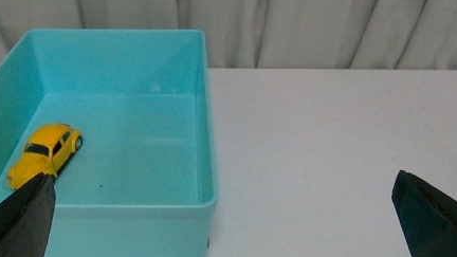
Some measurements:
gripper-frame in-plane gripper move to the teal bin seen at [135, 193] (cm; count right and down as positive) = -5.4, 24.8
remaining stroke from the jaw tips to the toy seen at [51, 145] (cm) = 27.3
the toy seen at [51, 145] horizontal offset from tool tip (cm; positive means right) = -14.2
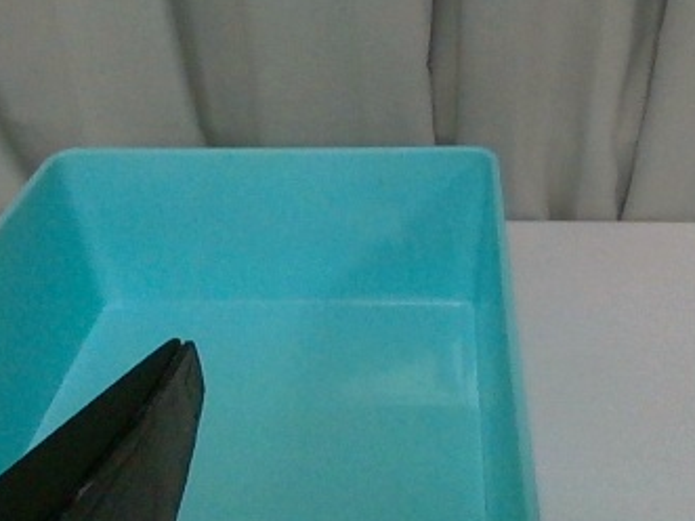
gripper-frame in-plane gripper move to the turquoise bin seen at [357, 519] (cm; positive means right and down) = -4.9, 25.0
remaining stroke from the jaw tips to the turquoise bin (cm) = 16.6
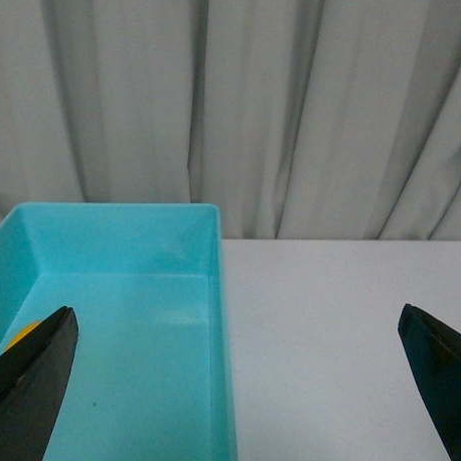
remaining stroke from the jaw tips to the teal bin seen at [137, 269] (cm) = 31.5
